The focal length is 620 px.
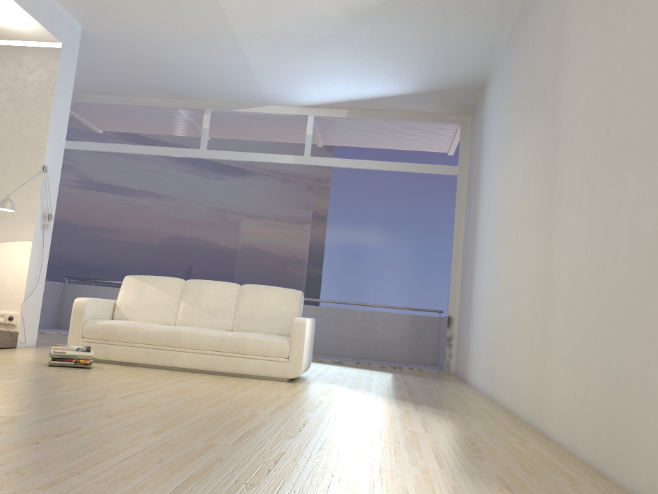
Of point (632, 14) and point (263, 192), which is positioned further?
point (263, 192)

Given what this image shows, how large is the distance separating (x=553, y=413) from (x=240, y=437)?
1872 mm

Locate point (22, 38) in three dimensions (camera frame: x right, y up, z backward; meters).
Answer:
(-3.27, 2.22, -6.54)

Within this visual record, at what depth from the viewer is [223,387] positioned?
4.59 metres

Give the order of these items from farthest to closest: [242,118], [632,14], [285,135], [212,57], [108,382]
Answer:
1. [285,135]
2. [242,118]
3. [212,57]
4. [108,382]
5. [632,14]

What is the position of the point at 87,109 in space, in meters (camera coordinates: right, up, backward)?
(-3.79, 2.16, -9.64)

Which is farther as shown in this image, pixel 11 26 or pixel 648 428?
pixel 11 26

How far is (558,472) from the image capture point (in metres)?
2.73

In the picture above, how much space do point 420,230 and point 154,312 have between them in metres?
4.02

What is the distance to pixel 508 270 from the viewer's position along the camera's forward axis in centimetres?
523

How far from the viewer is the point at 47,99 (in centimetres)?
649

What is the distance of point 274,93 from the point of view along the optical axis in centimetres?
848

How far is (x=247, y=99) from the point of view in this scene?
883cm

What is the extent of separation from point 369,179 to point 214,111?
8.29 feet

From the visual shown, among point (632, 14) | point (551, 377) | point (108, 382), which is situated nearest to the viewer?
point (632, 14)

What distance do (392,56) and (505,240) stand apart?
272 cm

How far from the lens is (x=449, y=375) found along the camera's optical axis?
8.16 metres

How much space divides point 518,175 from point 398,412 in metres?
2.26

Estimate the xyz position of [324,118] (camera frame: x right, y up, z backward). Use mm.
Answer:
(-72, 1888, -9095)

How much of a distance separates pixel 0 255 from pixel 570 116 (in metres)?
5.56

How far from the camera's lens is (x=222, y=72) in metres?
7.88

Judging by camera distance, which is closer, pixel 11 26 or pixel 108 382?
pixel 108 382

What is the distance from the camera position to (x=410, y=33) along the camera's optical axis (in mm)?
6392
